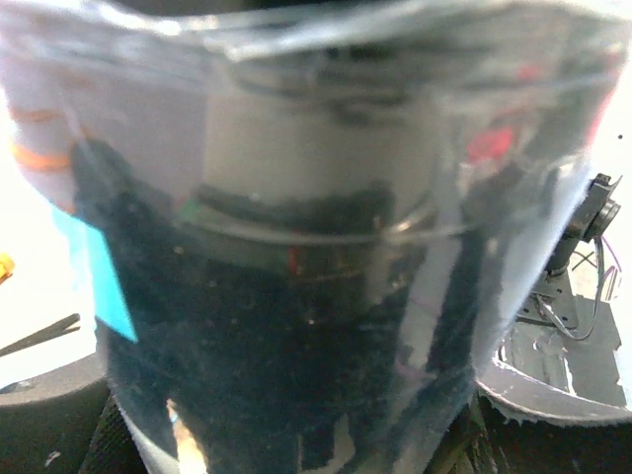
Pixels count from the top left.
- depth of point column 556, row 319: 44.1 centimeters
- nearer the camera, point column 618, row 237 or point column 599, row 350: point column 599, row 350
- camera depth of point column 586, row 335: 43.2 centimeters
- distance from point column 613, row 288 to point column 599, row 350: 9.9 centimeters
